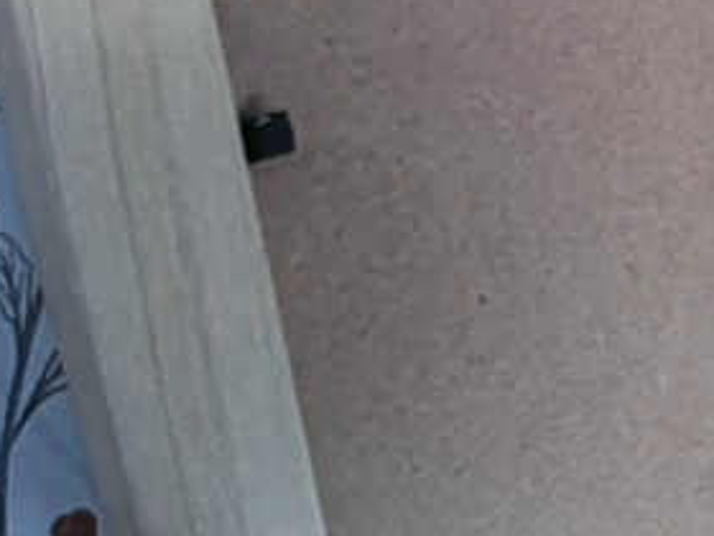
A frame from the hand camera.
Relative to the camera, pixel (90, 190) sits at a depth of 76 mm.
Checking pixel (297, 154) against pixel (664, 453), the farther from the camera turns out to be pixel (664, 453).
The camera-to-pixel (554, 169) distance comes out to 112 mm.
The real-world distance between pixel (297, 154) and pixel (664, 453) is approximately 71 mm.
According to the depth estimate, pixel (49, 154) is 76 mm from the camera.
